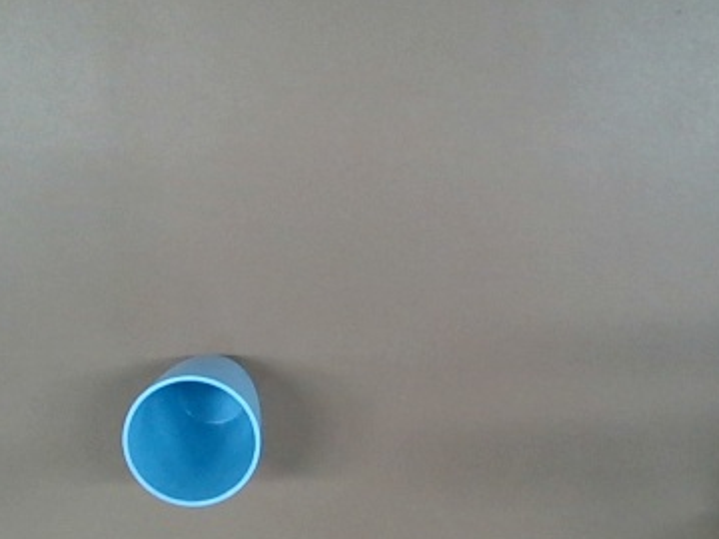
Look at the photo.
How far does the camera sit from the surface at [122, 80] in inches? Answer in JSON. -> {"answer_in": 20.1}
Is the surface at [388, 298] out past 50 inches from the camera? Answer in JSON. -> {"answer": false}
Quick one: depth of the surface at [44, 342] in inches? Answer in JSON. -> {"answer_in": 20.9}
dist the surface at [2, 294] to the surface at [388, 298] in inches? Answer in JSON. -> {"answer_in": 10.5}
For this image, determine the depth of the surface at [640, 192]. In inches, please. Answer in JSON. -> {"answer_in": 21.3}
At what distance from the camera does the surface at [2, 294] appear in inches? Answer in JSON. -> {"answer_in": 20.6}
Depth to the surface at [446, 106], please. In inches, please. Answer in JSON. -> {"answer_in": 20.7}
